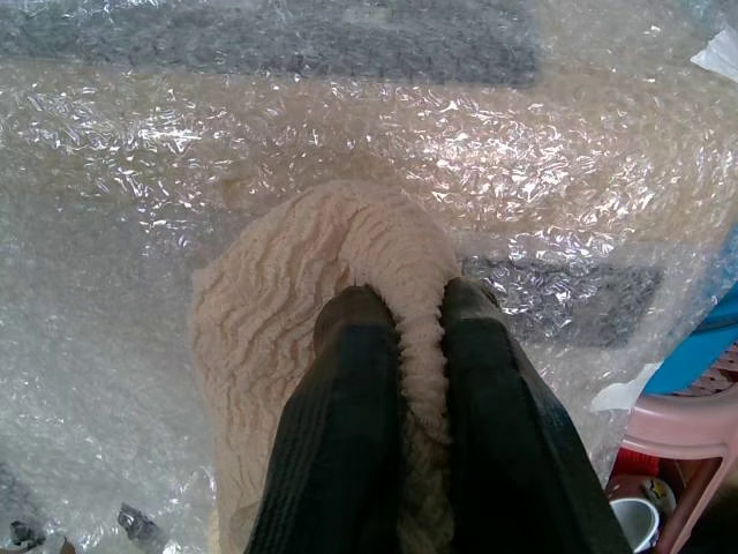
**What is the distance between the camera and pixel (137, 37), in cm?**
roughly 19.9 centimetres

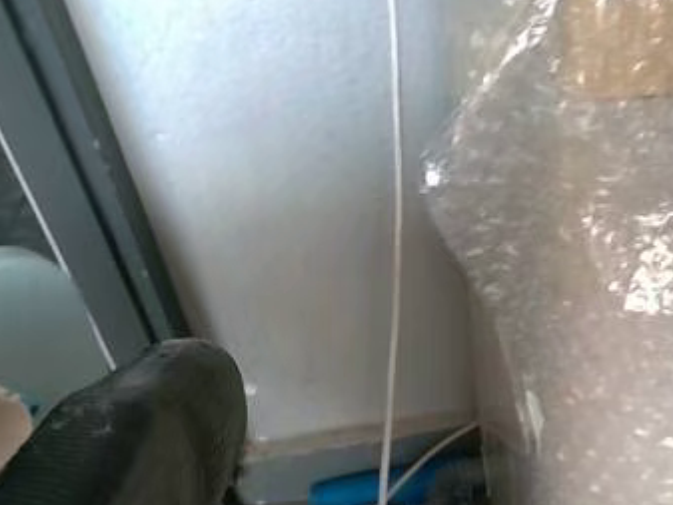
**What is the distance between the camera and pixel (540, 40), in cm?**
roughly 23.9 centimetres

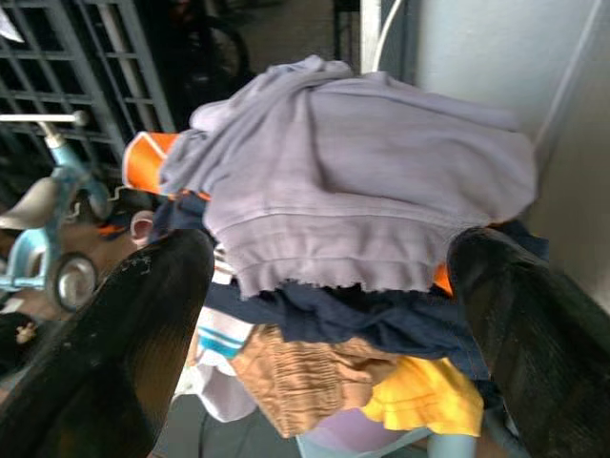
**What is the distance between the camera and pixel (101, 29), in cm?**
roughly 111.1 centimetres

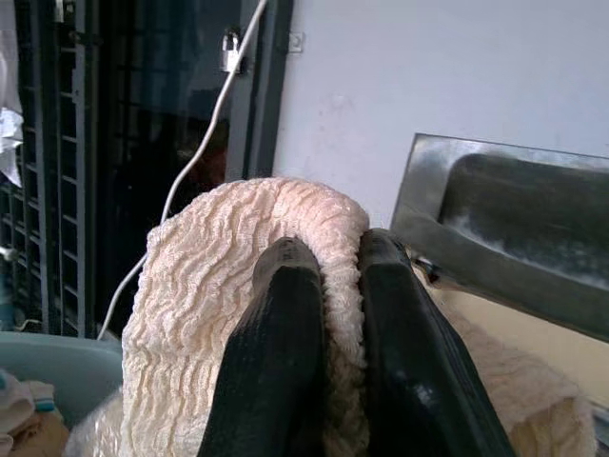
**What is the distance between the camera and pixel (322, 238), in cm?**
roughly 8.4 centimetres

